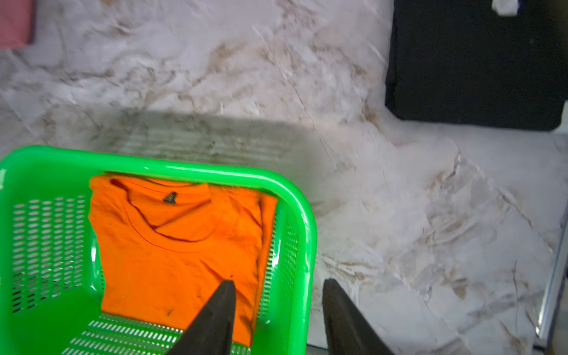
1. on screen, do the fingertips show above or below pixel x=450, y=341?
The fingertips appear above pixel x=450, y=341 in the image.
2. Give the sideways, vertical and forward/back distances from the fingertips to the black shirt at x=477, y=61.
The fingertips need to go 24.8 cm right, 9.7 cm up and 22.6 cm forward.
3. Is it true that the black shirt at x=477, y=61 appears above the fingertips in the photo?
Yes.
